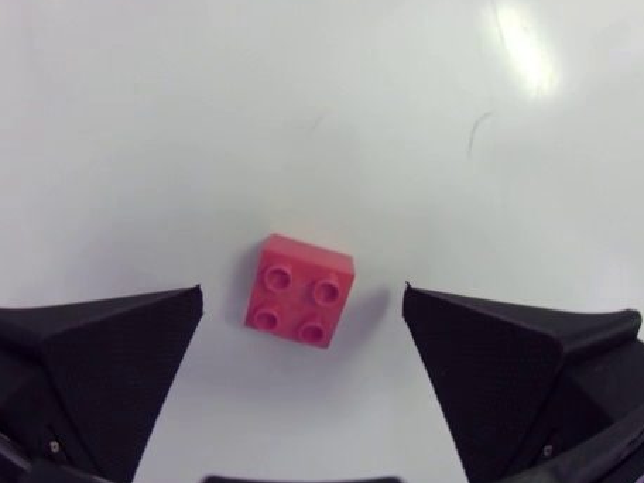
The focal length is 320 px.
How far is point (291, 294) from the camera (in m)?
0.104
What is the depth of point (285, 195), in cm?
11.9
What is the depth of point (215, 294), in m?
0.129
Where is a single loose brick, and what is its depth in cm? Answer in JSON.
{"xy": [297, 291], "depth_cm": 10.4}
